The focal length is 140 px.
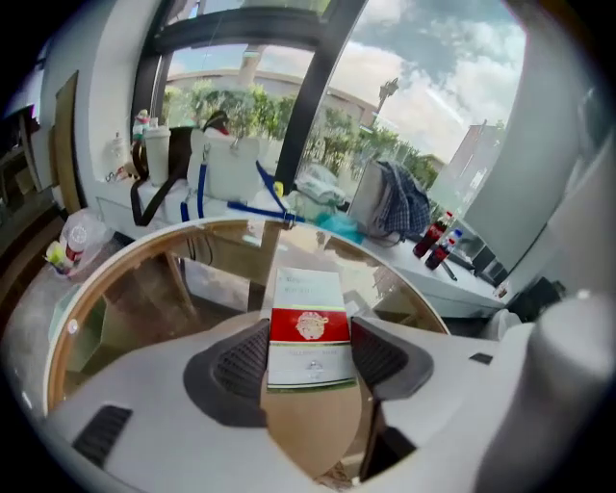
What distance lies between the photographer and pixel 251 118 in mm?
506

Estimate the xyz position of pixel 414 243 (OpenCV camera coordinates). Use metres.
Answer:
(0.571, -0.026, 0.680)

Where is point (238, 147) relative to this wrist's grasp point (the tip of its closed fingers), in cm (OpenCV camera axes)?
(-18.3, -30.6, 19.3)

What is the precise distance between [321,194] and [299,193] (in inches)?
3.08

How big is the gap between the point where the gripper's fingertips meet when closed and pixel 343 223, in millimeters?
359

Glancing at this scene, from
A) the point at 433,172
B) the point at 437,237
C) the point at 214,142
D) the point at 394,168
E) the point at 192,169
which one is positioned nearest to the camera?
the point at 214,142

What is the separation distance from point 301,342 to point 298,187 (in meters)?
0.438

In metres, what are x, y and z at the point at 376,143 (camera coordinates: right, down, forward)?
(0.320, -0.485, 0.555)

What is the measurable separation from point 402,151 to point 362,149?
0.715 feet

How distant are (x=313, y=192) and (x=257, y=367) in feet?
1.368

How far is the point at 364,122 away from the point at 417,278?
0.695 m

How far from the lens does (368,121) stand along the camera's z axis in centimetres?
49.0

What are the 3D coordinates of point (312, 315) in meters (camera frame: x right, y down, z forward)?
(0.003, 0.046, 0.093)

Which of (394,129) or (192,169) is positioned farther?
(394,129)

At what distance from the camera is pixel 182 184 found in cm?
37.4

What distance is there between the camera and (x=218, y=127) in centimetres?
37.0

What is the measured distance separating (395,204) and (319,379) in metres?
0.481

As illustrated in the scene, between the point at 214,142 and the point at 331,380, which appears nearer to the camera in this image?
the point at 331,380

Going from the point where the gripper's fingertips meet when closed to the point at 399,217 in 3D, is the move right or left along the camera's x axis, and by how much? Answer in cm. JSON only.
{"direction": "right", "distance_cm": 27.0}

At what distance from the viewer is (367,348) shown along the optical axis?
70 mm

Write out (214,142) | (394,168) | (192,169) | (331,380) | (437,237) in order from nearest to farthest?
1. (331,380)
2. (214,142)
3. (192,169)
4. (394,168)
5. (437,237)

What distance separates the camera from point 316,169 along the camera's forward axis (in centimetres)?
67.0

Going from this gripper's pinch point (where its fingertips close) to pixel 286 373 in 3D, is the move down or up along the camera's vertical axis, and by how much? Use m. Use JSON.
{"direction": "down", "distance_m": 0.020}

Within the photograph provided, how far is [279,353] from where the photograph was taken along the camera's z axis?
0.076 meters

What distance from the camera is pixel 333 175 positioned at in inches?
27.34

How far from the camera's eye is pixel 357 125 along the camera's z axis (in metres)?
0.507

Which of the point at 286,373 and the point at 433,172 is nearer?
the point at 286,373
